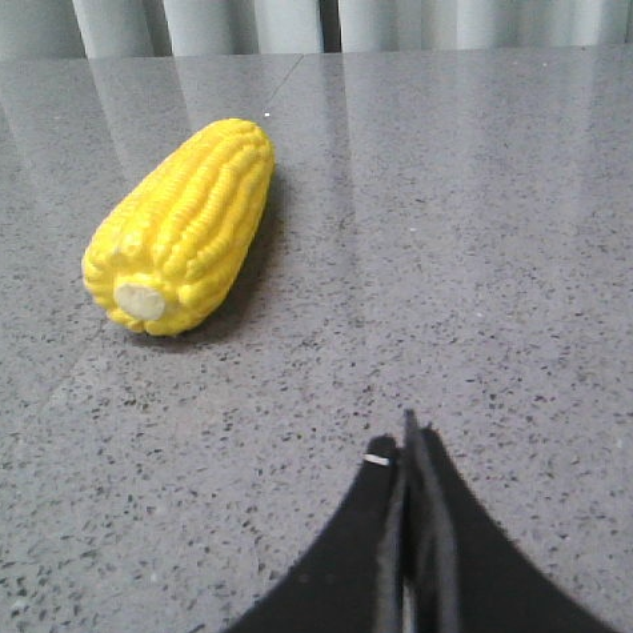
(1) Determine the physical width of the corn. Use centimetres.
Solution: ~5.5 centimetres
